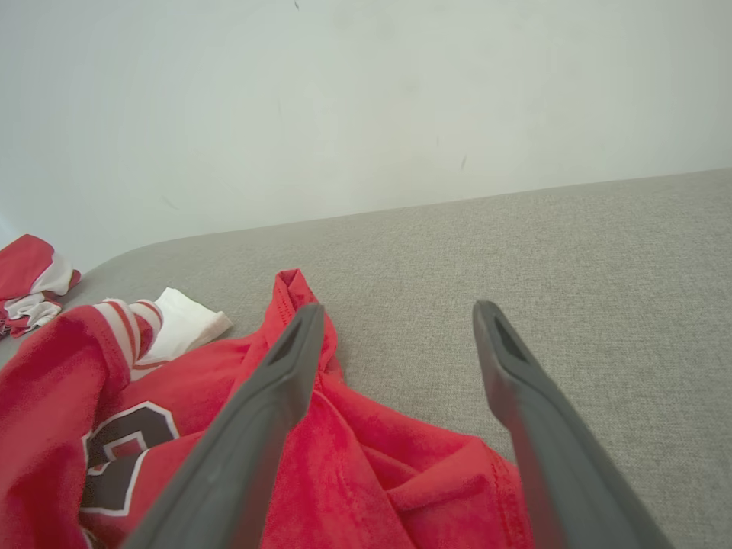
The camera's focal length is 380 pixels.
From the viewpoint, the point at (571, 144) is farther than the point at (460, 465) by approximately 34.5cm.
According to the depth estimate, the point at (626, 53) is 41.5cm from the camera.
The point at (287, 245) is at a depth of 41.7cm.
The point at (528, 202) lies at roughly 35.1cm from the camera.
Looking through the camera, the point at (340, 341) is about 24.3cm away.
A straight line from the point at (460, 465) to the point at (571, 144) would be 49.3cm long.
